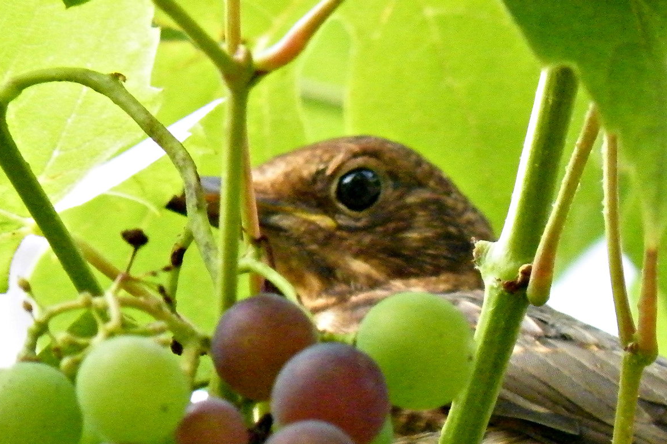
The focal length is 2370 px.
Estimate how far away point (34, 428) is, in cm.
32.8
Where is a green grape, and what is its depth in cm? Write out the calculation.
Location: (418, 348)
Opposite edges: (387, 298), (450, 401)
Apparent size = √((450 - 387)² + (401 - 298)²) = 121 px
Physical size ≈ 1.7 cm
Distance = focal length × physical size / apparent size = 2370 × 1.7 / 121 = 33.3 cm
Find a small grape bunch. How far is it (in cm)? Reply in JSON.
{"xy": [204, 432], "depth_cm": 31.8}
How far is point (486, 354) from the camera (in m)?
0.39
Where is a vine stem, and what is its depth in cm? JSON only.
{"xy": [488, 361], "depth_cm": 39.1}
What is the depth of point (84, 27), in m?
0.45
